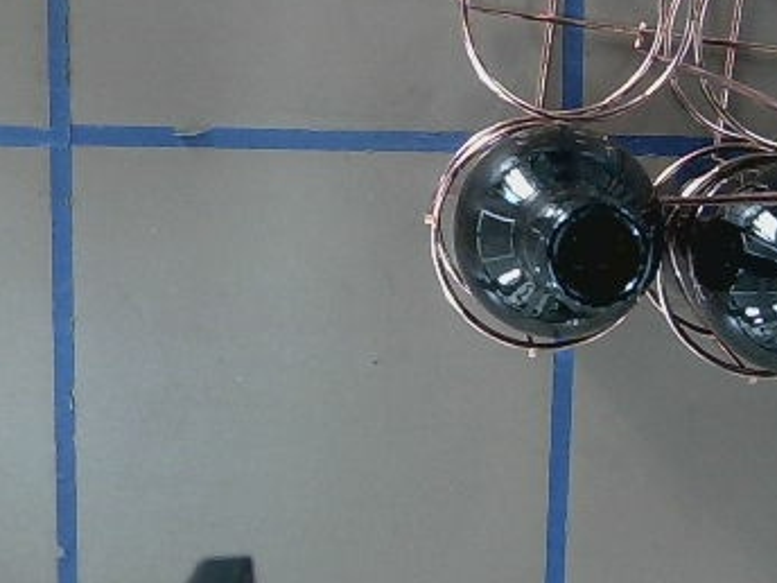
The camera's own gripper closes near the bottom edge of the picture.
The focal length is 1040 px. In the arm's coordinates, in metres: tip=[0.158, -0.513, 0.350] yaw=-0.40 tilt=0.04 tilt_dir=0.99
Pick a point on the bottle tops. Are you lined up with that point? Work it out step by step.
Bottle tops: at (552, 242)
Spot straight below the gripper: (525, 334)
Gap right in the picture ~ 0.003 m
Gap up in the picture ~ 0.041 m
Picture right, in the arm's axes = (cos(yaw), sin(yaw)) = (cos(-0.40), sin(-0.40)) = (0.921, -0.389)
Picture up, in the arm's axes = (-sin(yaw), cos(yaw)) = (0.389, 0.921)
Move = gap right * picture right + gap up * picture up = 0.003 * (0.921, -0.389) + 0.041 * (0.389, 0.921) = (0.019, 0.037) m
New position = tip + move = (0.158, -0.513) + (0.019, 0.037) = (0.177, -0.476) m
Distance to move = sqrt(0.019**2 + 0.037**2) = 0.042 m
Lined up (within 0.02 m)? 0.042 >= 0.02, so no
